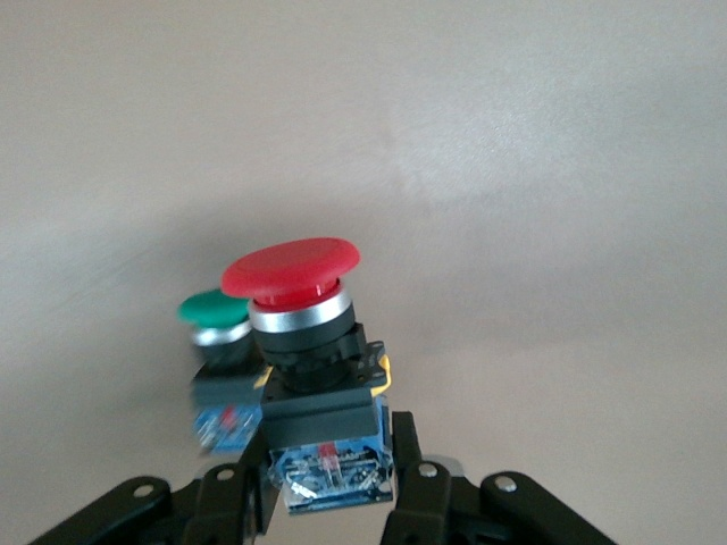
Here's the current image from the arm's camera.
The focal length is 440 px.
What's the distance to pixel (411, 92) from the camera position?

21.7 cm

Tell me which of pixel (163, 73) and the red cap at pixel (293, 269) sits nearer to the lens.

the red cap at pixel (293, 269)

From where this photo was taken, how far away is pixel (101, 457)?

24.8 cm

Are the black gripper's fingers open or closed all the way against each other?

The gripper is open, with a gap between its fingers.

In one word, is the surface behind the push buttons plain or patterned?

Plain

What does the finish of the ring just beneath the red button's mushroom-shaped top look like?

It has a smooth, shiny silver finish.

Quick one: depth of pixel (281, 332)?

11.8 cm

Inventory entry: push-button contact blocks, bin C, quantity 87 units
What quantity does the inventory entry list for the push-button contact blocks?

The entry lists a quantity of 87 units.

